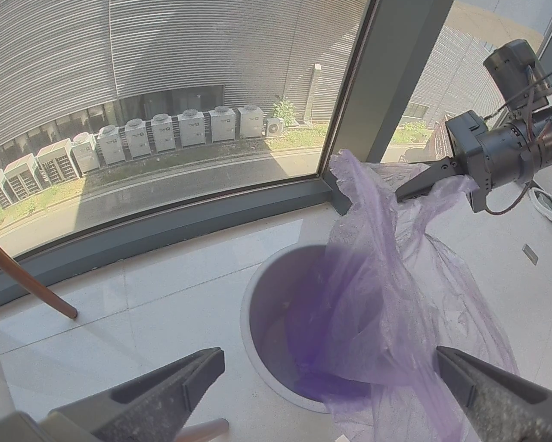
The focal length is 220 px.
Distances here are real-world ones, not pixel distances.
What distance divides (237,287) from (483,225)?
109.4 centimetres

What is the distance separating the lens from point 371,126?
49.4 cm

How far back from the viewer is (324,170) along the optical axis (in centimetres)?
71.7

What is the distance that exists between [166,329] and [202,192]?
0.370 m

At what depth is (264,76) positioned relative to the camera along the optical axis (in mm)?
480

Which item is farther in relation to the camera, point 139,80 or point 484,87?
point 484,87

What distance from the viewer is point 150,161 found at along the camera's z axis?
52.2 cm

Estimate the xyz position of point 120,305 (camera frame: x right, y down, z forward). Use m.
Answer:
(-0.347, 0.172, 0.432)

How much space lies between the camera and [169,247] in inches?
22.03

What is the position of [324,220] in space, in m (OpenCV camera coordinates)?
(0.147, -0.003, 0.684)

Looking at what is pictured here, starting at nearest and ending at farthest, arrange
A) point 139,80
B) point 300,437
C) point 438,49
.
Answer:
point 300,437
point 139,80
point 438,49

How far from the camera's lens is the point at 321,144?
679 millimetres

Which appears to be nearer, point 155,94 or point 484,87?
point 155,94

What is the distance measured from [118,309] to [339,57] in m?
0.780

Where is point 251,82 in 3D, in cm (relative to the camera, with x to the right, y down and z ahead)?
(-6.5, -31.6, 48.3)

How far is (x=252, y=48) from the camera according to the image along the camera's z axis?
0.425 meters

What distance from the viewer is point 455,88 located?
0.684m

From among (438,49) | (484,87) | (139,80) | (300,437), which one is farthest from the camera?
(484,87)

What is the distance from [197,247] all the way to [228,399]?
0.361 m

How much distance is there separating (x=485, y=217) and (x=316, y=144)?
0.957 m

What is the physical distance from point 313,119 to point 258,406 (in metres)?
0.698

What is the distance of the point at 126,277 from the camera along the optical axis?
48.1cm
